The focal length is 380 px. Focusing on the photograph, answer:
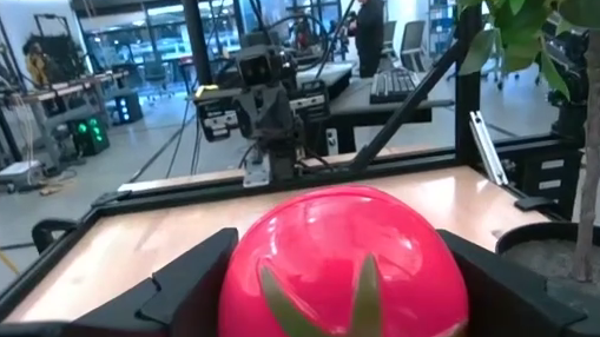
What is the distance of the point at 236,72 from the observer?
1.788 feet

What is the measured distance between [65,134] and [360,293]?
4653mm

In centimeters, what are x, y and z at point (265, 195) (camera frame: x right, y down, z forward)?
(-6.4, 5.1, 72.4)

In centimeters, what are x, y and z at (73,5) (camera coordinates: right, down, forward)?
(-265.0, -191.0, 455.4)

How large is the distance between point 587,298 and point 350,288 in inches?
1.67

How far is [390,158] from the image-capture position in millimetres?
769

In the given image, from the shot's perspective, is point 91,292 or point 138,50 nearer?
point 91,292

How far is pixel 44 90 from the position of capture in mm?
3691

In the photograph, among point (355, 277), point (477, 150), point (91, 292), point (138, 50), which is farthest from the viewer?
point (138, 50)

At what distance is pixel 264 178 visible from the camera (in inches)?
29.24

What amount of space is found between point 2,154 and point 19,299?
3921 mm

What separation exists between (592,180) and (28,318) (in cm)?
58.8

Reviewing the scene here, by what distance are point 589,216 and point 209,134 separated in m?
0.45

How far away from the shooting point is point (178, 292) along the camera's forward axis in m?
0.07

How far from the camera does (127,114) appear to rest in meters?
5.03

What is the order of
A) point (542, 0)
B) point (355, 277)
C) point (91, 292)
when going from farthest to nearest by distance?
1. point (91, 292)
2. point (542, 0)
3. point (355, 277)

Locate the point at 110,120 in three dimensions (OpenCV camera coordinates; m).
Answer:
(-2.429, -0.608, 4.934)

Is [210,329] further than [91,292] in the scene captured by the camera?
No

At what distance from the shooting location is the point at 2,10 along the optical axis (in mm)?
3946

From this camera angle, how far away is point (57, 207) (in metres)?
2.94

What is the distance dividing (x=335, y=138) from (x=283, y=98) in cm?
59.5

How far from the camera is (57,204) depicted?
299.8 cm

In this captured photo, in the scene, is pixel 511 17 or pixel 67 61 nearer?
pixel 511 17
